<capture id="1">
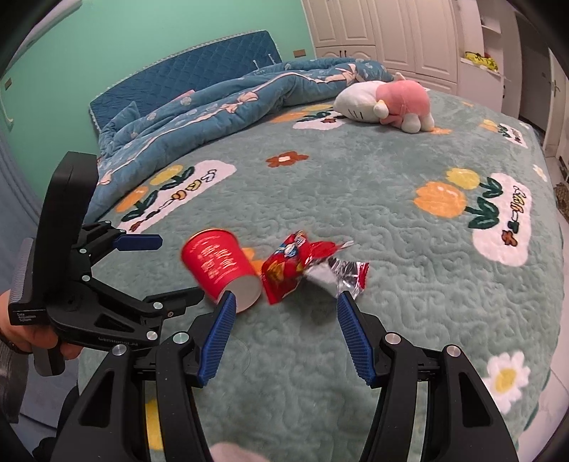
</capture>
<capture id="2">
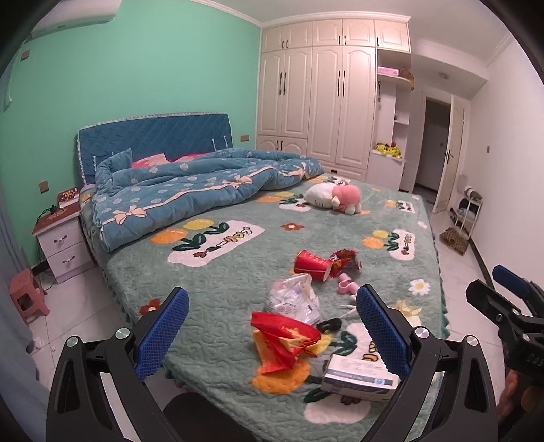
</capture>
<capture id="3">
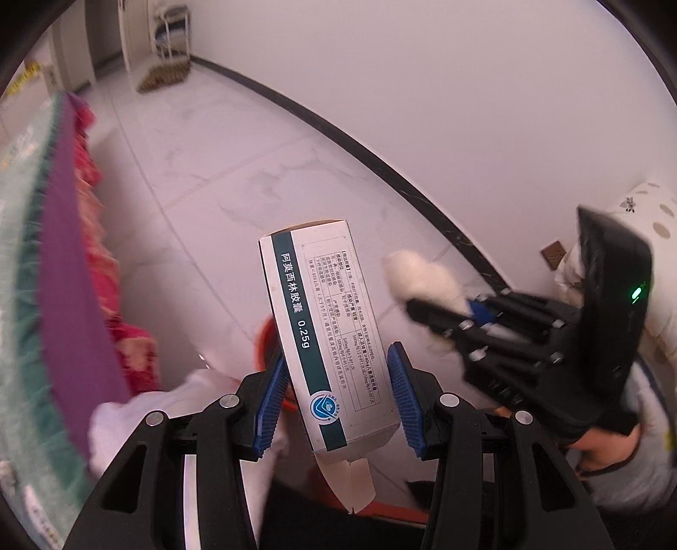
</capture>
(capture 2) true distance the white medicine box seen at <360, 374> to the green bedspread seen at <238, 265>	415 mm.
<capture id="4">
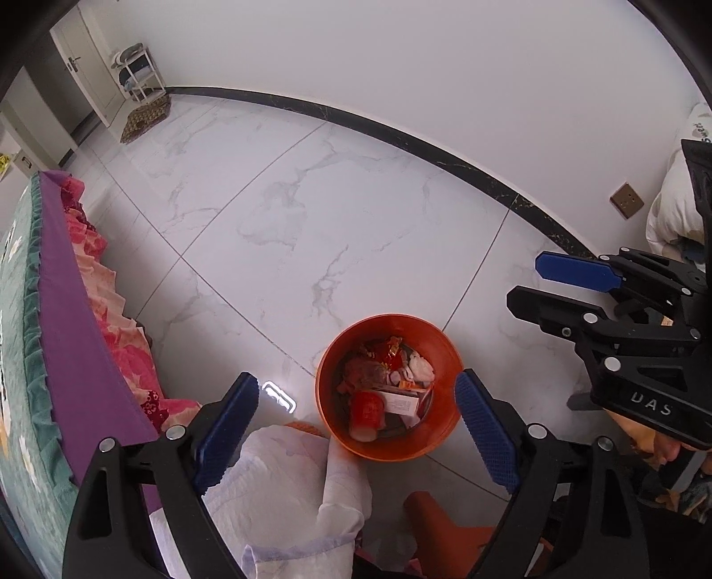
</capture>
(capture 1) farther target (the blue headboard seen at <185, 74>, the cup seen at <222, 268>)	The blue headboard.
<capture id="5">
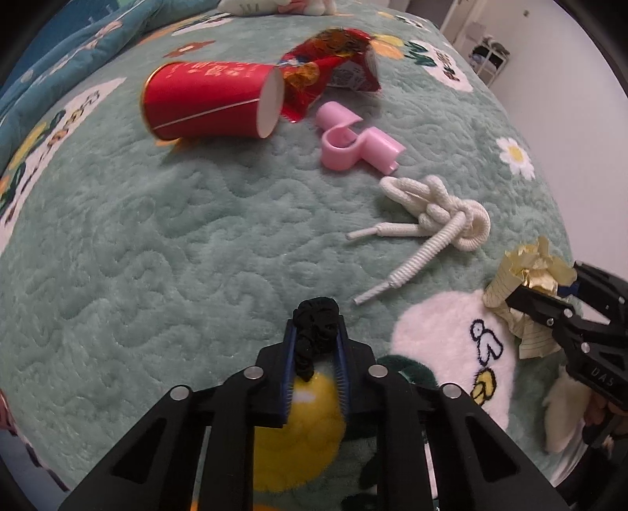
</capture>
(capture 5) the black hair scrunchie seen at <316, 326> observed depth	107 mm.
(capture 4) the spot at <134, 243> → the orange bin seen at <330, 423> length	1044 mm.
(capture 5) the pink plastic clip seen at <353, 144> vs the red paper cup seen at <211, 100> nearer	The red paper cup.
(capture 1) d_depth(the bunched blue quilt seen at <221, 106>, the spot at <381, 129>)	242 mm.
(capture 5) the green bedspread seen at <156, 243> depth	120 mm.
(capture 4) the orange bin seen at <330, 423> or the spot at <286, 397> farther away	The spot at <286, 397>.
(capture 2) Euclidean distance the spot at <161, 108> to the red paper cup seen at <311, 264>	2085 mm.
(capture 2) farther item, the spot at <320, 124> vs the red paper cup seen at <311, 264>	The spot at <320, 124>.
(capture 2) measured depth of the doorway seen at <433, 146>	3545 mm.
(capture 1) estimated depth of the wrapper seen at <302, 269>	159 mm.
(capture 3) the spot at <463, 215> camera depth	856 mm.
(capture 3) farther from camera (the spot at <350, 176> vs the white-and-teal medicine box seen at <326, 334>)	The spot at <350, 176>.
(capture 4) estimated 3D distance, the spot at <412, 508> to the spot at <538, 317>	592 mm.
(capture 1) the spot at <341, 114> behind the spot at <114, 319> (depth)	488 mm.
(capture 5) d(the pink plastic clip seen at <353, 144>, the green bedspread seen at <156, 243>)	136 mm.
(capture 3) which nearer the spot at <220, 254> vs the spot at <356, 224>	The spot at <220, 254>.
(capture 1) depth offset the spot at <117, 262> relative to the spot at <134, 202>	-163 mm.
